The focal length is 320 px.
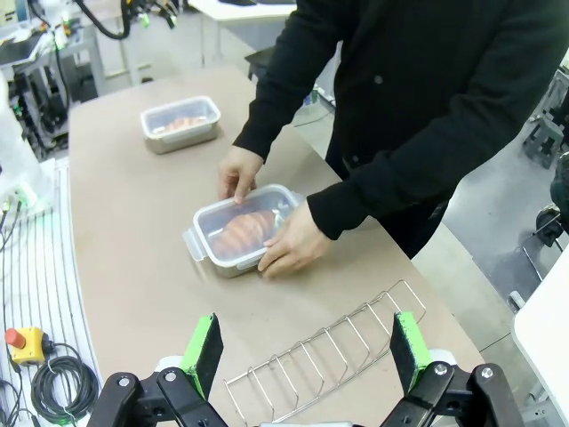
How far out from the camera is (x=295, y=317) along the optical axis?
514 mm

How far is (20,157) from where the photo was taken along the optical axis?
67.6 cm

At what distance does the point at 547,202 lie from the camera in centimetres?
205.9

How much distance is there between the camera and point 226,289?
0.535 meters

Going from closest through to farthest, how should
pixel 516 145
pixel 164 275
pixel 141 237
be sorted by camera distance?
pixel 164 275, pixel 141 237, pixel 516 145

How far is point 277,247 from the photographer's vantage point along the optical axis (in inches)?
20.16

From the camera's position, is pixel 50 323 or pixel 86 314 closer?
pixel 86 314

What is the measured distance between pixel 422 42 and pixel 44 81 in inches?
114.17

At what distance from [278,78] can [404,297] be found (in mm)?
465

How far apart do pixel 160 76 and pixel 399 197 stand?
115.40 inches

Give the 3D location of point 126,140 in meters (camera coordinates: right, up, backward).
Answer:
(-0.416, 0.214, -0.764)

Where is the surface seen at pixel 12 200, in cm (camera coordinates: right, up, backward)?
(-80.6, 6.1, -71.2)

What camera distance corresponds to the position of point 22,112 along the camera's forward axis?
1.752 m

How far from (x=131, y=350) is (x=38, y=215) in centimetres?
60.4

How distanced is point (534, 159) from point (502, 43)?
9.931ft

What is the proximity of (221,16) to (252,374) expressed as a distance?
161.9 centimetres

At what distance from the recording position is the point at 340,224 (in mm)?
488

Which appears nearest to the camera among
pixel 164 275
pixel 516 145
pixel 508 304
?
pixel 164 275

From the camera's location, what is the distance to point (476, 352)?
0.482m

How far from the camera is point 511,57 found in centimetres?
32.1

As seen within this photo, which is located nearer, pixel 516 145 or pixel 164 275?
pixel 164 275

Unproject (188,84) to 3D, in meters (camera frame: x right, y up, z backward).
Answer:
(-0.313, 0.445, -0.957)

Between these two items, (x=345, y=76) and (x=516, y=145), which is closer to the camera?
(x=345, y=76)
